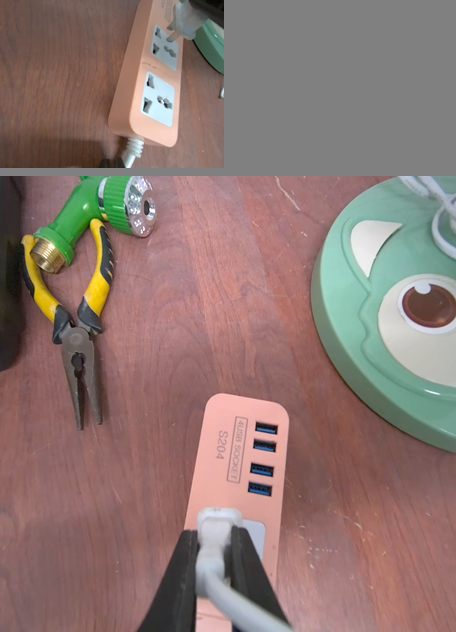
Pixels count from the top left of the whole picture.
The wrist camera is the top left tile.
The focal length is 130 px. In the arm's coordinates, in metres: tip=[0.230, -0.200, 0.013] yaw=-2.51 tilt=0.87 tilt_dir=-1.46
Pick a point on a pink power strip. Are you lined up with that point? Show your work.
Pink power strip: pixel (133, 81)
Going straight down, the gripper lands at: (109, 158)
Gap right in the picture ≈ 0.007 m
Gap up in the picture ≈ 0.052 m
Picture right, in the arm's axes = (cos(yaw), sin(yaw)) = (cos(-2.51), sin(-2.51)) = (-0.807, -0.590)
Picture up, in the arm's axes = (-sin(yaw), cos(yaw)) = (0.590, -0.807)
Move = gap right * picture right + gap up * picture up = 0.007 * (-0.807, -0.590) + 0.052 * (0.590, -0.807) = (0.025, -0.046) m
New position = tip + move = (0.230, -0.200) + (0.025, -0.046) = (0.255, -0.246) m
Length of the move = sqrt(0.025^2 + (-0.046)^2) = 0.052 m
Lined up (within 0.02 m)? 0.052 >= 0.02, so no
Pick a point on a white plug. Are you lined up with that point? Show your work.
White plug: pixel (183, 23)
Going straight down, the gripper lands at: (109, 158)
Gap right in the picture ≈ 0.036 m
Gap up in the picture ≈ 0.093 m
Picture right, in the arm's axes = (cos(yaw), sin(yaw)) = (cos(-2.51), sin(-2.51)) = (-0.807, -0.590)
Picture up, in the arm's axes = (-sin(yaw), cos(yaw)) = (0.590, -0.807)
Move = gap right * picture right + gap up * picture up = 0.036 * (-0.807, -0.590) + 0.093 * (0.590, -0.807) = (0.026, -0.096) m
New position = tip + move = (0.230, -0.200) + (0.026, -0.096) = (0.256, -0.296) m
Length of the move = sqrt(0.026^2 + (-0.096)^2) = 0.099 m
Lined up (within 0.02 m)? 0.099 >= 0.02, so no
